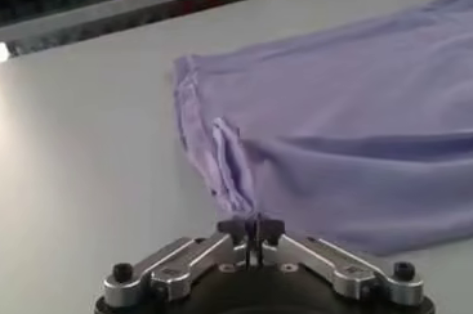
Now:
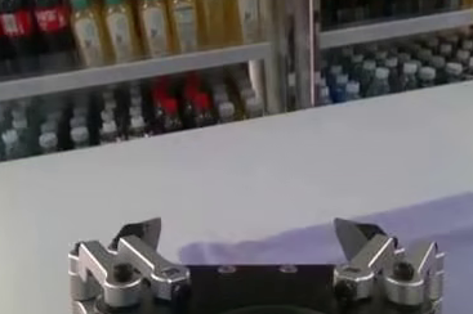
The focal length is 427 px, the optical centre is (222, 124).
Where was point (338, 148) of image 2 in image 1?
[291, 11]
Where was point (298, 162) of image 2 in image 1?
[260, 21]
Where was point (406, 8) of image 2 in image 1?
out of view
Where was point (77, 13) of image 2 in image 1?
out of view
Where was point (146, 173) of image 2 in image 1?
[157, 38]
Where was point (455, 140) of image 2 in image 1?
out of view
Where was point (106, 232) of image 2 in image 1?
[130, 67]
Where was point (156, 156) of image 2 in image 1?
[165, 30]
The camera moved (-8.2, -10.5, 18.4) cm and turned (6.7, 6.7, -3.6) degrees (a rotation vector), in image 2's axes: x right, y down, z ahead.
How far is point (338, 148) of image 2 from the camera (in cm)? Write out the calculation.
Match in image 1: (291, 11)
Lens distortion: small
Corrected for the turn = (291, 11) rotated by (-6.7, -6.7, 3.6) degrees = (245, 67)
Disparity in x = 245 − 338 = -93 px
Pixels from centre = 245 − 222 = 23 px
Depth = (focal length × move right − pixels from centre × move ahead) / disparity = (427 × (-8.2) − 23 × 18.4) / (-93) = (-3501.4 − 423.2) / (-93) = -3924.6 / (-93) = 42.2 cm
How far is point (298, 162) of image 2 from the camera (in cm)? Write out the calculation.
Match in image 1: (260, 21)
Lens distortion: small
Corrected for the turn = (260, 21) rotated by (-6.7, -6.7, 3.6) degrees = (214, 74)
Disparity in y = 74 − 162 = -88 px
Pixels from centre = 74 − 124 = -50 px
Depth = (focal length × move down − pixels from centre × move ahead) / disparity = (427 × (-10.5) − (-50) × 18.4) / (-88) = (-4483.5 − (-920)) / (-88) = -3563.5 / (-88) = 40.5 cm
